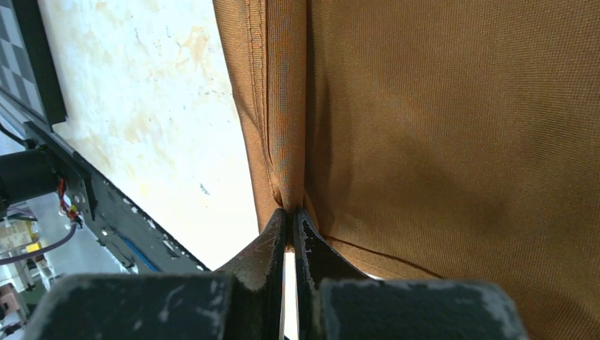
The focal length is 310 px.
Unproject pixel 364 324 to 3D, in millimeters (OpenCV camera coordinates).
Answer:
(6, 15, 30)

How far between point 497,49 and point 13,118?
2.177ft

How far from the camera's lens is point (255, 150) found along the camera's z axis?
171mm

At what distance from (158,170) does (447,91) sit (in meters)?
0.230

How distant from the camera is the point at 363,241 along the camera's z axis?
15.0cm

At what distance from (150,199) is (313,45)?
9.02 inches

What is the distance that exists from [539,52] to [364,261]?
0.109 m

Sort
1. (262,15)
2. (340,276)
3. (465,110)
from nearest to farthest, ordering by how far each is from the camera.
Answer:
(340,276), (465,110), (262,15)

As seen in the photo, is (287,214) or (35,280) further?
(35,280)

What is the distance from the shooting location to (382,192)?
13.6 centimetres

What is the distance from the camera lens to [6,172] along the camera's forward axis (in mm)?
367

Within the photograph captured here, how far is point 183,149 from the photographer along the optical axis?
22.2 cm

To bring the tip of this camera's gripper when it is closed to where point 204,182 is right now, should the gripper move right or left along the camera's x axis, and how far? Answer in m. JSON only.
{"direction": "left", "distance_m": 0.065}

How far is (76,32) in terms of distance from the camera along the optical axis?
0.885ft

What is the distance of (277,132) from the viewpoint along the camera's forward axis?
0.134 m

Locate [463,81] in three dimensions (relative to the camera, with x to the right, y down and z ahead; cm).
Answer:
(5.5, -3.0, 10.3)

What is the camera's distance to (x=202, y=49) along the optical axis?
17.6 centimetres

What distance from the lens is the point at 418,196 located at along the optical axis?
12.6 cm

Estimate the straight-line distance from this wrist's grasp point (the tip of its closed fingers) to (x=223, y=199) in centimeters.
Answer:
8.1

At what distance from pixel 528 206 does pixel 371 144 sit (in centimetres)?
6.0

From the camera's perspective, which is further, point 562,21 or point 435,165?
point 435,165

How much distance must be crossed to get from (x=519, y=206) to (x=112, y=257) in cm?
45.9

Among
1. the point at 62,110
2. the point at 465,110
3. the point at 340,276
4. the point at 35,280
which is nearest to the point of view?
the point at 340,276

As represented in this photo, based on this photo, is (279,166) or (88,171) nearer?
(279,166)

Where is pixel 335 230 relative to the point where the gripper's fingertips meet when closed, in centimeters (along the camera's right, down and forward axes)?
(2.2, 1.0, 0.9)

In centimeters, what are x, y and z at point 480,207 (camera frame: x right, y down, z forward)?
(6.7, 1.3, 11.3)

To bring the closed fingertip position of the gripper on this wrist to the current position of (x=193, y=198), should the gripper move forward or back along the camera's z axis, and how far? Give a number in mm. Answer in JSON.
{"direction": "forward", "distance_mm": 88}
